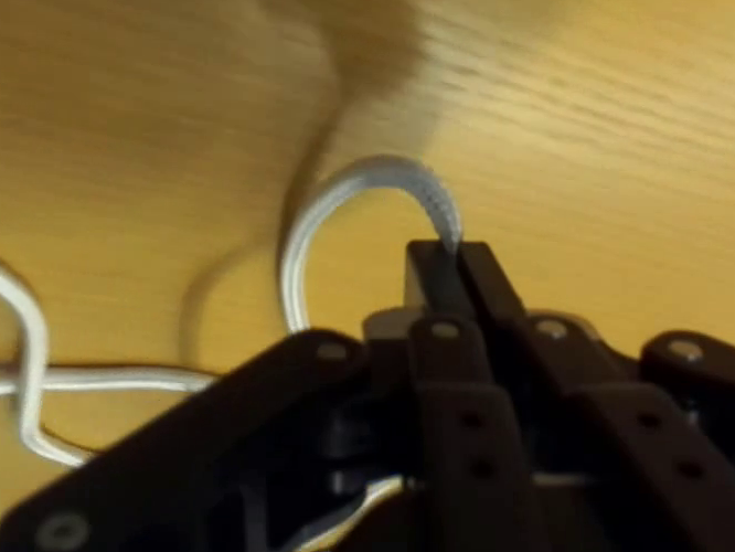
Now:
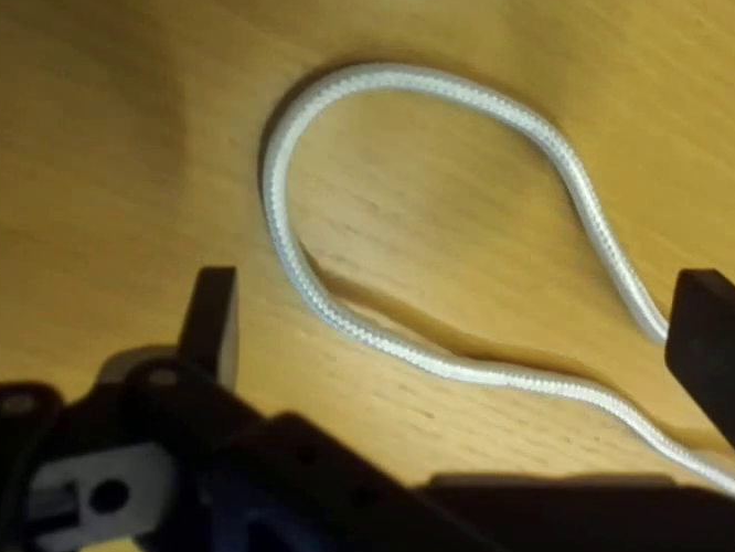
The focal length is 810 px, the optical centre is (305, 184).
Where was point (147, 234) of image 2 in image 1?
out of view
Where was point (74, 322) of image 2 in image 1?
out of view
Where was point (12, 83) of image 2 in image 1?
out of view
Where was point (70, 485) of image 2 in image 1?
on the gripper
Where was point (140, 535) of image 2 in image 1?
on the gripper
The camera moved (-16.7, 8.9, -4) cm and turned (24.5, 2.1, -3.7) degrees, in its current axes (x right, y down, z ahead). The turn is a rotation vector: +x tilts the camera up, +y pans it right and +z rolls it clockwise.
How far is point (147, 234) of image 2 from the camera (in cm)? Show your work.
In image 1: out of view, so can't triangulate
Estimated depth ~ 20.2 cm
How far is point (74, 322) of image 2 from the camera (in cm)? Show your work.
In image 1: out of view, so can't triangulate
Estimated depth ~ 21.1 cm
